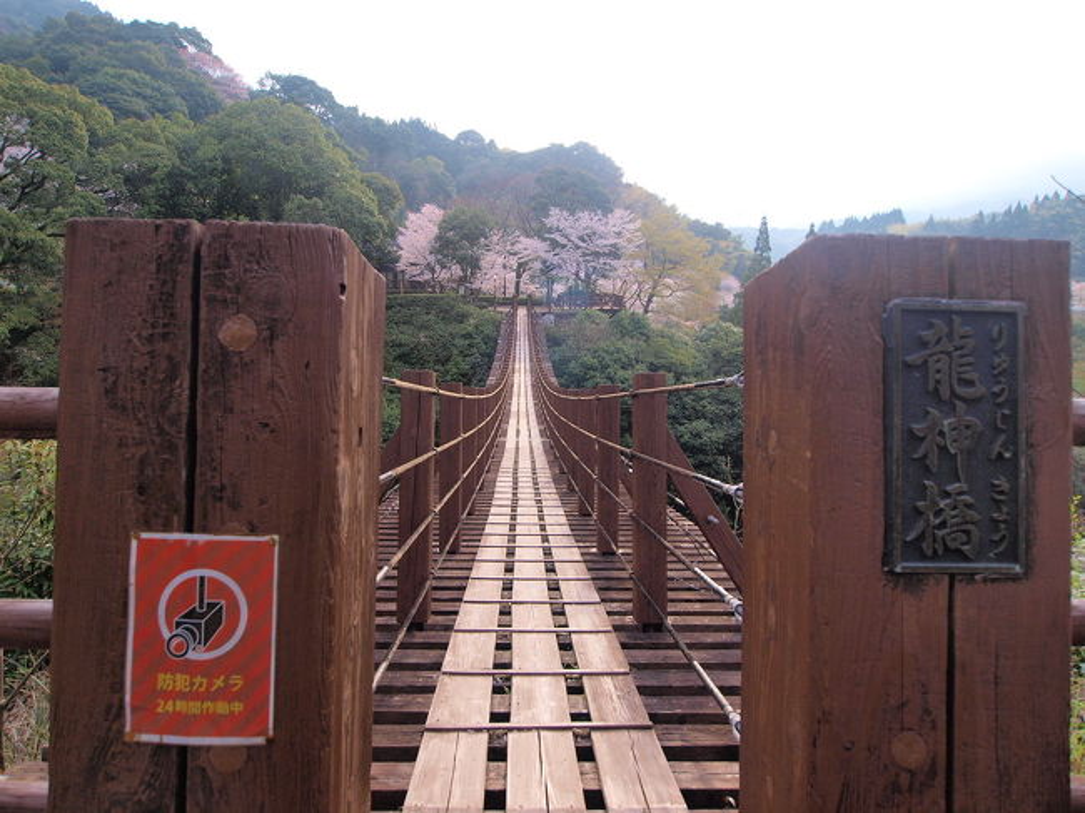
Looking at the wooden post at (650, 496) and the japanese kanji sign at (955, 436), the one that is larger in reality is the wooden post.
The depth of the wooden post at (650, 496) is 9.8 ft.
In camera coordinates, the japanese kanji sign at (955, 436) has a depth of 4.2 ft.
